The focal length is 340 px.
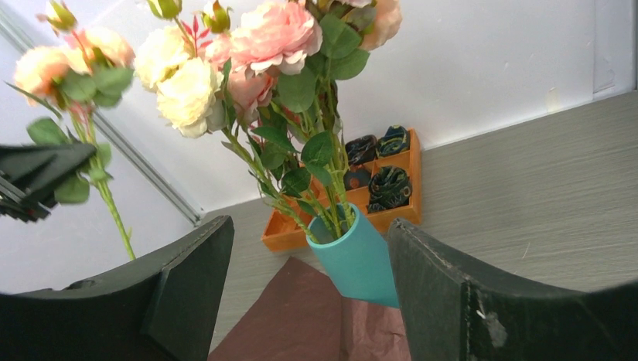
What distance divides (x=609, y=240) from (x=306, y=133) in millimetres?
422

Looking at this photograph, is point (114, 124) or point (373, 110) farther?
point (114, 124)

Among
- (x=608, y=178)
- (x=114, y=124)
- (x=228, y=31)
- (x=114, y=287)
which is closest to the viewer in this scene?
(x=114, y=287)

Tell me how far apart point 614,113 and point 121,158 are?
46.11 inches

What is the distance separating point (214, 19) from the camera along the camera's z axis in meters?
0.334

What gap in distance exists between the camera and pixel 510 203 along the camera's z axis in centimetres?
54.8

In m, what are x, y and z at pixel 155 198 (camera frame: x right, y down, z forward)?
(-0.518, 0.056, 1.046)

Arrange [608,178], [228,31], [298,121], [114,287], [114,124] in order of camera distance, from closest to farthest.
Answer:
[114,287]
[298,121]
[228,31]
[608,178]
[114,124]

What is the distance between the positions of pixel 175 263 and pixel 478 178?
2.070ft

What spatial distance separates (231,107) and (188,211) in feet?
2.973

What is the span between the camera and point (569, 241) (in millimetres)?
455

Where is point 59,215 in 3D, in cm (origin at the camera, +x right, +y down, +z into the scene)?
(-64.0, 8.6, 80.6)

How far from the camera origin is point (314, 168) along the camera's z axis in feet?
1.014

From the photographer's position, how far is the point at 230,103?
30.9cm

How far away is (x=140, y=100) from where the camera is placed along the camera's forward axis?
894mm

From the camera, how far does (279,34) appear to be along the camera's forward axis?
247 mm

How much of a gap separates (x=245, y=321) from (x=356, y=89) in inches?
21.07

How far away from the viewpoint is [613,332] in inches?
1.66

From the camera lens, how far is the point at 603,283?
399 mm

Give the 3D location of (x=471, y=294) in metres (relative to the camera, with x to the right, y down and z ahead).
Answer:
(0.033, 0.025, 0.072)

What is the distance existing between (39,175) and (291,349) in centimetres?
42.5

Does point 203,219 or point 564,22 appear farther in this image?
point 203,219

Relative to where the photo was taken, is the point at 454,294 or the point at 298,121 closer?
the point at 454,294
